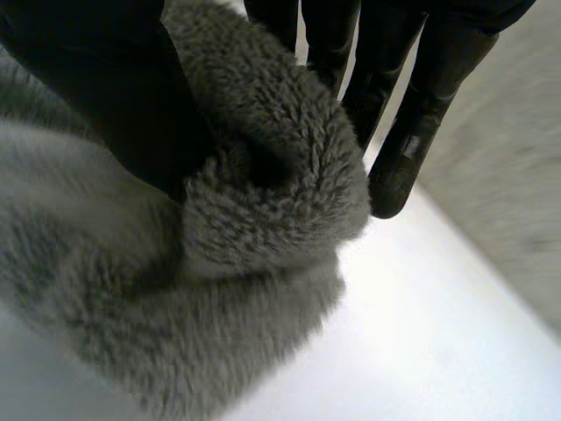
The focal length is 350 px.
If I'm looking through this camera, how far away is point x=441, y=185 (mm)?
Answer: The depth of point x=441, y=185 is 567 mm.
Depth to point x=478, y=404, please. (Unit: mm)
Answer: The photo places point x=478, y=404 at a depth of 236 mm.
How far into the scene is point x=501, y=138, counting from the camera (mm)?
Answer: The distance from the camera to point x=501, y=138 is 512 mm.
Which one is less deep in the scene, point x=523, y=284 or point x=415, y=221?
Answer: In this photo, of point x=523, y=284 and point x=415, y=221, the one closer to the camera is point x=415, y=221.
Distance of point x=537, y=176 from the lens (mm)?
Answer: The estimated depth of point x=537, y=176 from the camera is 489 mm.
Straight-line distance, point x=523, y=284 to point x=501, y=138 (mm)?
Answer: Measured point to point, point x=523, y=284 and point x=501, y=138 are 221 mm apart.
